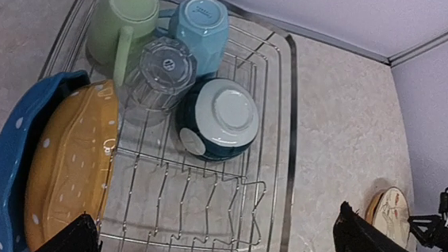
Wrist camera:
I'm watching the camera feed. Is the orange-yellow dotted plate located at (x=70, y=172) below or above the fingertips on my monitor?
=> above
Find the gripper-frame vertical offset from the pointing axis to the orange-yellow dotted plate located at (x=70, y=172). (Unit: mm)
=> down: 29mm
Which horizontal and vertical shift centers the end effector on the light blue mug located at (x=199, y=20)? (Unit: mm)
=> left: 14mm, then up: 24mm
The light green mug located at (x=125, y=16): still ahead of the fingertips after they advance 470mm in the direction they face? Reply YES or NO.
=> NO
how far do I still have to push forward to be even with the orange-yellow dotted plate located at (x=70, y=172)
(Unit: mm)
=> roughly 59mm
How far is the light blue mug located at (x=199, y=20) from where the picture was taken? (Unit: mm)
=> roughly 308mm
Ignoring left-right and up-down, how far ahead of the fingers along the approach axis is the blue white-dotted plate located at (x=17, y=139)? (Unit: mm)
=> roughly 54mm
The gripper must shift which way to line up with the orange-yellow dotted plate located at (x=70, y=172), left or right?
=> left
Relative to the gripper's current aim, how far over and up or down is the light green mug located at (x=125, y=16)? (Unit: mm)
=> left: 89mm, then up: 37mm
